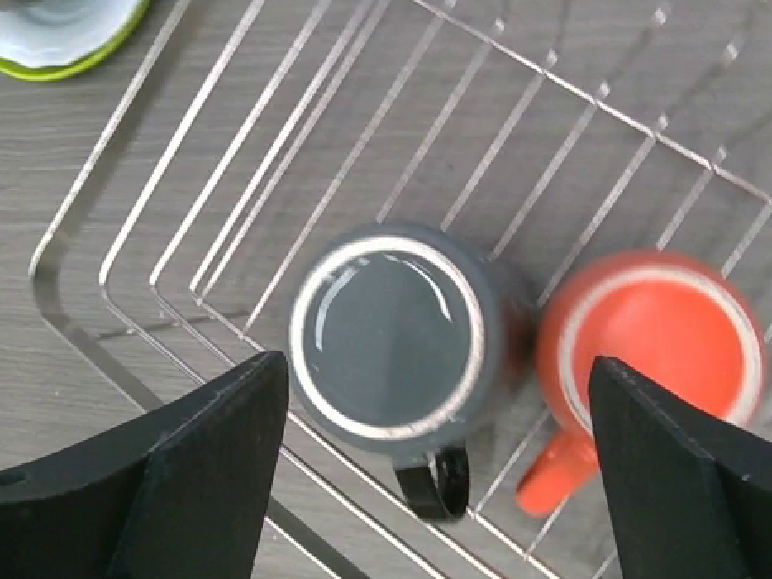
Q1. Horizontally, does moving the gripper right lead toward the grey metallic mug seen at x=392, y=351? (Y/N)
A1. N

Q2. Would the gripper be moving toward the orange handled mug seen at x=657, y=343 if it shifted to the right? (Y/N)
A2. Y

